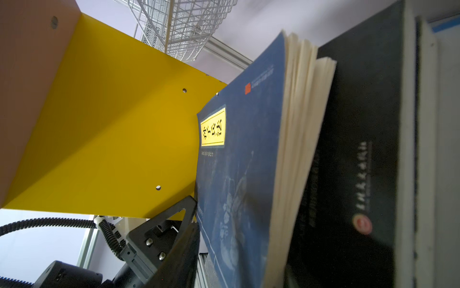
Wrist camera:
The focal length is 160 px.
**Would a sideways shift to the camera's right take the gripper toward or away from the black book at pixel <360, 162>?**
toward

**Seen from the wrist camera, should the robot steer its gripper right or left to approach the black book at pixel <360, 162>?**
right

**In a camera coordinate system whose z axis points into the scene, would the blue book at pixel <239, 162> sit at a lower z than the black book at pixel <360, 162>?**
no

